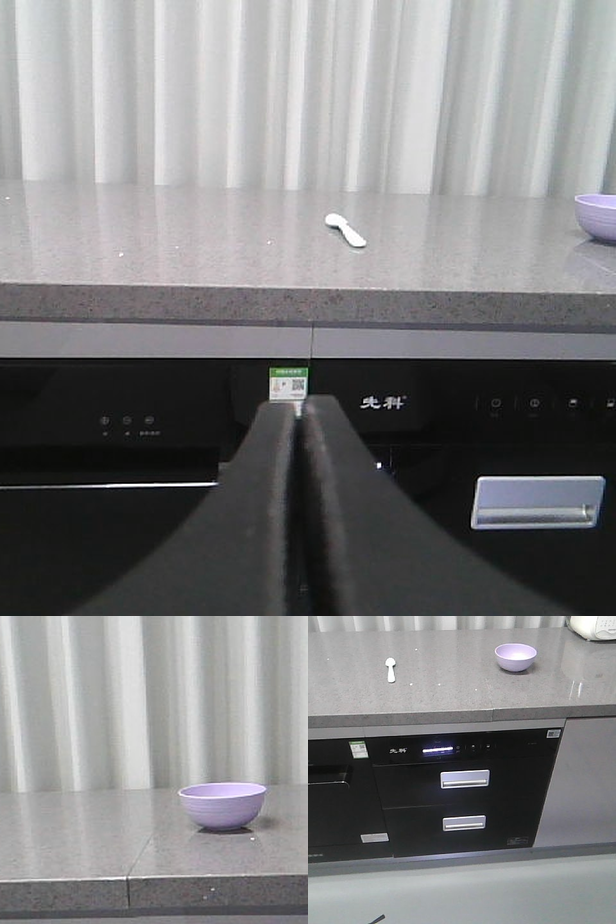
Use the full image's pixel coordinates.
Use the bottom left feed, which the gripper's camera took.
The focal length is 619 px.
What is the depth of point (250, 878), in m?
0.727
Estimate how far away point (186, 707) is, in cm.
132.2
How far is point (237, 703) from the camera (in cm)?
132.7
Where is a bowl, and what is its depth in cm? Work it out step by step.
Position in the image: (221, 806)
Edges: (183, 807), (261, 807)
Apparent span = 261 − 183 = 78 px
True span ≈ 11.5 cm
Distance from the camera = focal length × true span / apparent span = 619 × 11.5 / 78 = 91.3 cm
